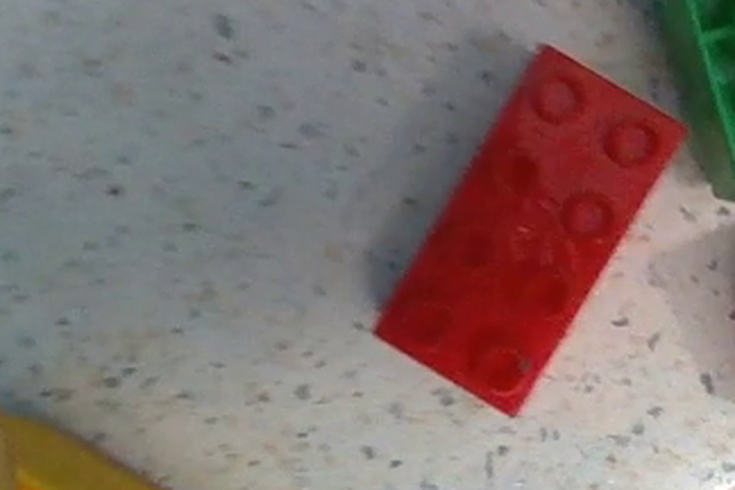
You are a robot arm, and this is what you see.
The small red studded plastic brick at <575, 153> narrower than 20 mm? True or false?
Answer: False.
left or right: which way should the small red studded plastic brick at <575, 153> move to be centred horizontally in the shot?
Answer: left
